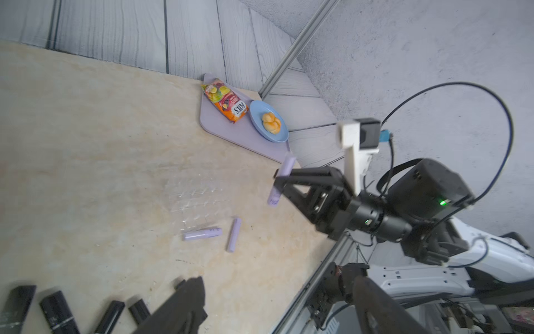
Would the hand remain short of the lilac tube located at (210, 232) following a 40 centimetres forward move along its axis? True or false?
false
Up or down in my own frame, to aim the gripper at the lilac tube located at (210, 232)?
down
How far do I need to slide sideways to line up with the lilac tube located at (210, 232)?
13.7 centimetres left
